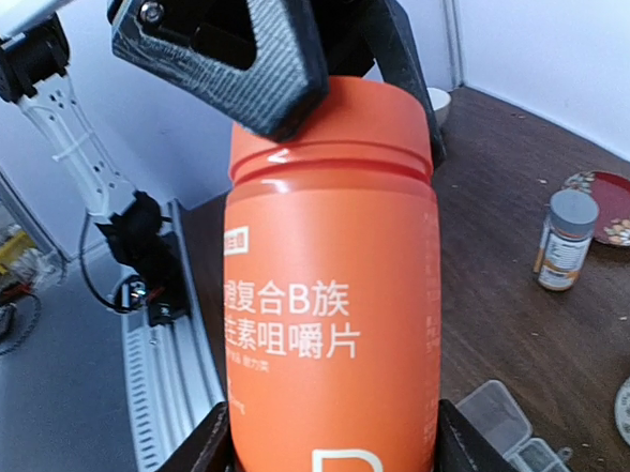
How far off is the surface at (269,398) from whoever took this picture, in cm?
6.4 centimeters.
Let me know the depth of the surface at (268,200). Give it in cm.
6.7 centimeters.
Can you tell how far the surface at (196,314) is from the camera, in cm?
47.0 centimeters.
depth from camera for the surface at (235,363)
Give it in cm.
7.3 centimeters.
what depth is the surface at (324,422) at
Give it in cm.
6.1 centimeters.
